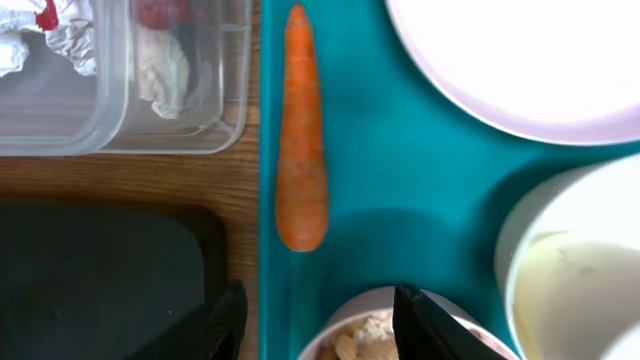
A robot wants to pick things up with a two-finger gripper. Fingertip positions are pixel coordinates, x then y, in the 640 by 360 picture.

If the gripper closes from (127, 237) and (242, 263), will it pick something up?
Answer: Yes

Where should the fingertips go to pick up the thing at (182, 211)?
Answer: [[133, 242], [245, 254]]

